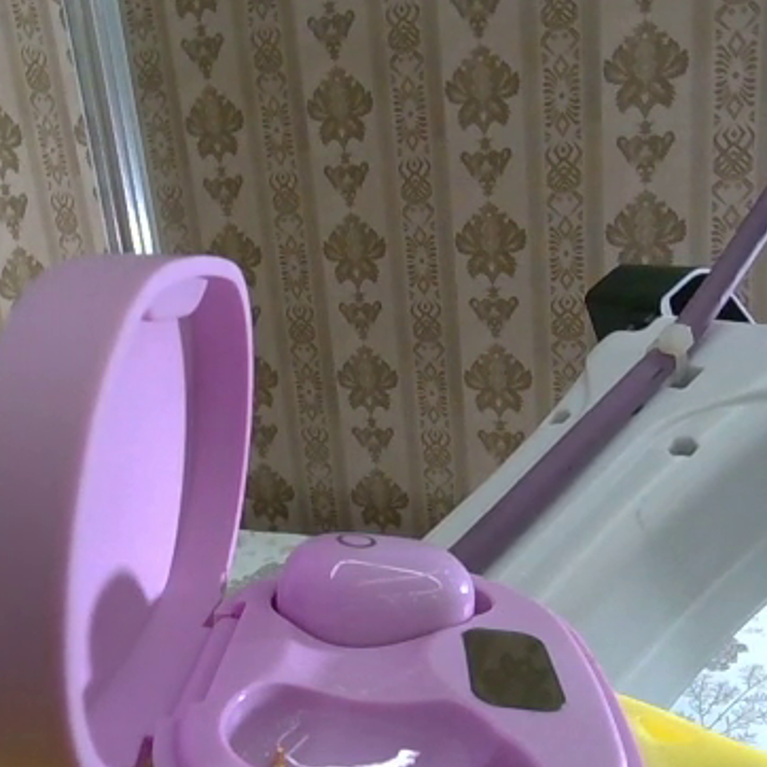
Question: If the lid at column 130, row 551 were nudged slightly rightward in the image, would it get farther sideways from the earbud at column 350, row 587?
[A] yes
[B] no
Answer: [B]

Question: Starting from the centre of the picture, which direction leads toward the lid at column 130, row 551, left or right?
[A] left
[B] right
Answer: [A]

